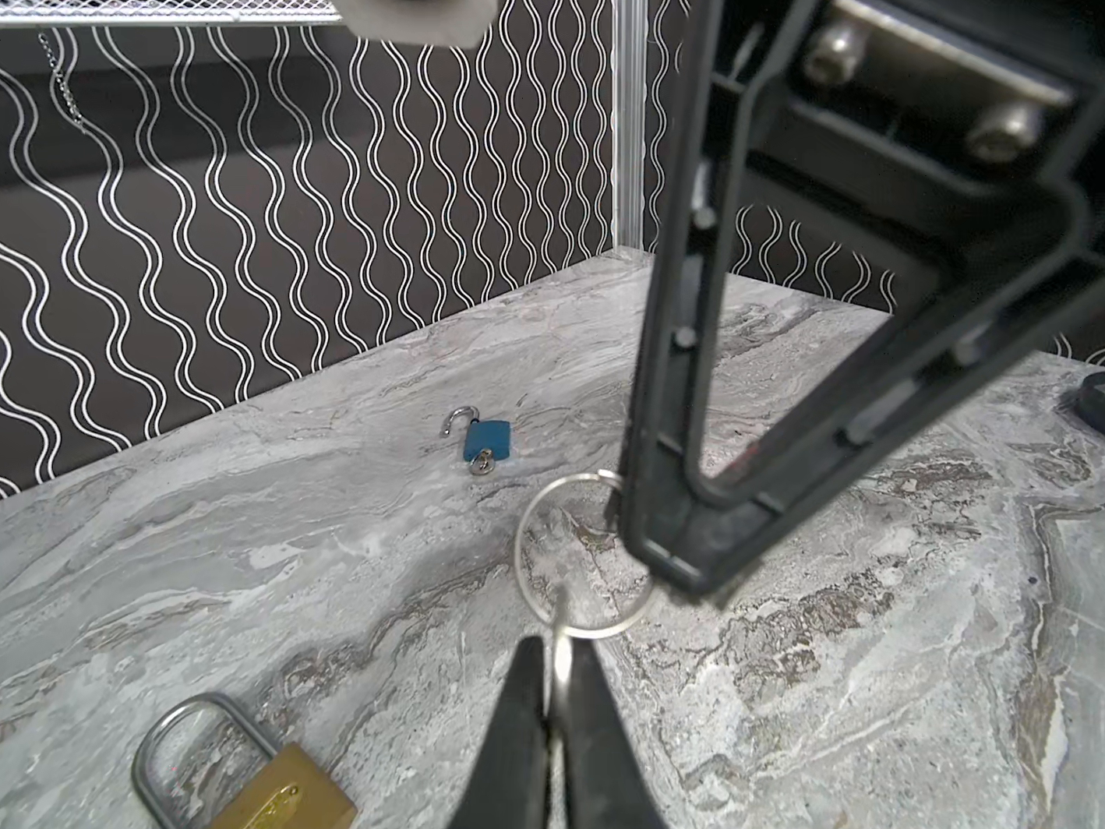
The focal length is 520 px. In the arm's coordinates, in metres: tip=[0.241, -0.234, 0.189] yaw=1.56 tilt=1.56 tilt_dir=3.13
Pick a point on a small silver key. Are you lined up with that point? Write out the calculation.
Small silver key: at (562, 664)
Where the gripper would land, going straight down: below the picture
Error right in the picture ≈ 0.002 m
Error up in the picture ≈ -0.006 m, after correcting for the viewing angle (in raw pixels, the point is above the landing spot)
Picture right, in the arm's axes = (cos(yaw), sin(yaw)) = (cos(1.56), sin(1.56)) = (0.011, 1.000)
Picture up, in the arm's axes = (-sin(yaw), cos(yaw)) = (-1.000, 0.011)
Move = error right × picture right + error up × picture up = 0.002 × (0.011, 1.000) + (-0.006) × (-1.000, 0.011) = (0.006, 0.002) m
New position = tip + move = (0.241, -0.234) + (0.006, 0.002) = (0.247, -0.232) m
Distance to move = √(0.006² + 0.002²) = 0.006 m
Lined up (within 0.02 m)? 0.006 < 0.02, so yes
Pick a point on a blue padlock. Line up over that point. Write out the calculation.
Blue padlock: at (486, 442)
Where the gripper would land, going straight down: below the picture
Error right in the picture ≈ -0.064 m
Error up in the picture ≈ 0.299 m
Picture right, in the arm's axes = (cos(yaw), sin(yaw)) = (cos(1.56), sin(1.56)) = (0.011, 1.000)
Picture up, in the arm's axes = (-sin(yaw), cos(yaw)) = (-1.000, 0.011)
Move = error right × picture right + error up × picture up = -0.064 × (0.011, 1.000) + 0.299 × (-1.000, 0.011) = (-0.300, -0.061) m
New position = tip + move = (0.241, -0.234) + (-0.300, -0.061) = (-0.059, -0.295) m
Distance to move = √((-0.300)² + (-0.061)²) = 0.306 m
Lined up to begin with (within 0.02 m)? 0.306 ≥ 0.02, so no
